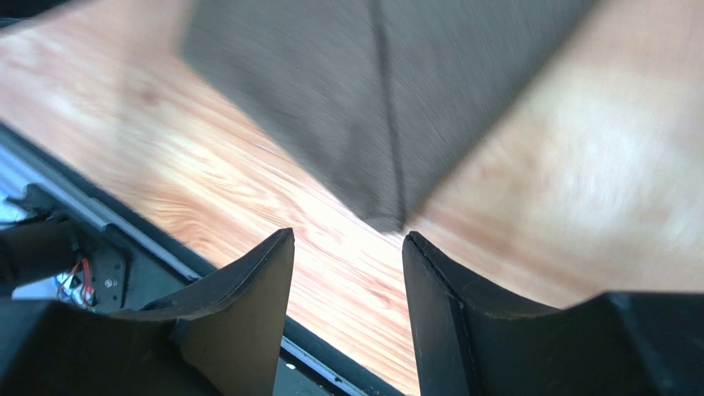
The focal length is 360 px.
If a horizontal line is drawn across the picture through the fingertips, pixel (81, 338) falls below it.
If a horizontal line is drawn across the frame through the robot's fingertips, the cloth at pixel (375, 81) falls above it.
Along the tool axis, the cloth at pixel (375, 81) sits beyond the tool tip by 4.4 in.
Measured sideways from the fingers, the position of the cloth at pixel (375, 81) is 0.7 in right.
